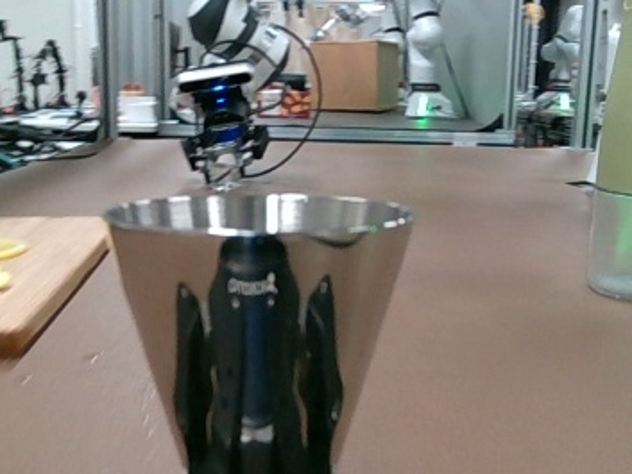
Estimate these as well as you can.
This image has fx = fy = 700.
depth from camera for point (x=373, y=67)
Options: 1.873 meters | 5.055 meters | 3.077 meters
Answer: 3.077 meters
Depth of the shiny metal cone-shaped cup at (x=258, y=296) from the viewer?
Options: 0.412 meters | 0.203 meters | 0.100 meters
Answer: 0.100 meters
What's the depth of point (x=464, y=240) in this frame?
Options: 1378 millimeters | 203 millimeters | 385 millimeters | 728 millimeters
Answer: 728 millimeters
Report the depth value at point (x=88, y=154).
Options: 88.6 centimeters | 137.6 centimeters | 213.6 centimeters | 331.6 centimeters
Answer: 137.6 centimeters
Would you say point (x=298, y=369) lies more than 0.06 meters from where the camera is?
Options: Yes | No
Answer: Yes
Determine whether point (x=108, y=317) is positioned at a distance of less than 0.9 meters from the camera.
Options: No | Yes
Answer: Yes
